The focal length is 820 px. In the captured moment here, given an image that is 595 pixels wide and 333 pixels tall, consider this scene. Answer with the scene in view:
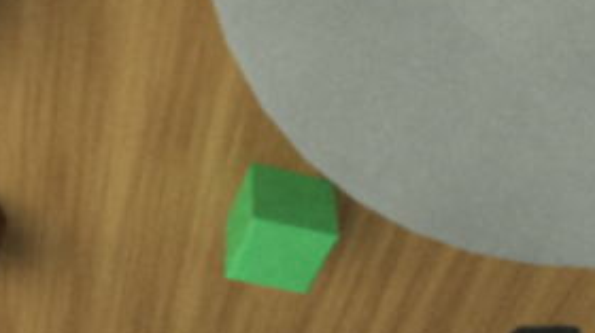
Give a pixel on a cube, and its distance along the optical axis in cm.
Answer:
(281, 230), 20.8 cm

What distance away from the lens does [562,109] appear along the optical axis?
0.21 metres

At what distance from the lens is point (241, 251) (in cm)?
21.3

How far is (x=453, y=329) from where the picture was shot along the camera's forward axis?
0.910 ft

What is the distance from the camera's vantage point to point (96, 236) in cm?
24.0

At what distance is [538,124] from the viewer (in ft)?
0.69

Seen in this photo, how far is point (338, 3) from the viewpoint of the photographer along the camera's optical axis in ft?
0.58

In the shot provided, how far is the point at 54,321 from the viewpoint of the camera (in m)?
0.26

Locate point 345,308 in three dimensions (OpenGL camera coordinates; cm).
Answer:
(1.5, -4.6, -26.7)

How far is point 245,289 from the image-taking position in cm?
25.8
